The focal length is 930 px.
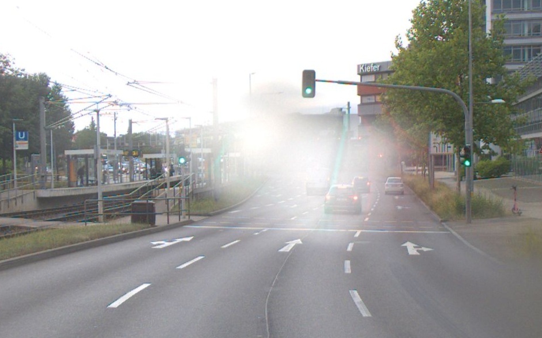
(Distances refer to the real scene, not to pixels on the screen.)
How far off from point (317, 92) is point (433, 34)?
13.8 m

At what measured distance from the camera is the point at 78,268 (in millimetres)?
17438

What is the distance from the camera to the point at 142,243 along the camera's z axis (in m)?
24.8

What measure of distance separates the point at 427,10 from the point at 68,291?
3861 cm

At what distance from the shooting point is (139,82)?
57448 mm

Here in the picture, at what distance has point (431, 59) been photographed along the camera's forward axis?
47.3 metres

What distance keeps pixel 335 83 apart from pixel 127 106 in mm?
22050

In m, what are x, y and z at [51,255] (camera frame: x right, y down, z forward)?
(-4.68, 1.75, 19.66)

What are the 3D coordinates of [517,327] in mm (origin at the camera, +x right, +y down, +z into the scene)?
(2851, 1752, 10793)

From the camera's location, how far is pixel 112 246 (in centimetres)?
2348

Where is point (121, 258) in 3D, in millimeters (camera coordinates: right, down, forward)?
(-3215, 1834, 19858)

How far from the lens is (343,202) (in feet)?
150

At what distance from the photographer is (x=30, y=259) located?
18288 mm

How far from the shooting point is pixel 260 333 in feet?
32.7

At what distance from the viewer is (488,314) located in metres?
12.0
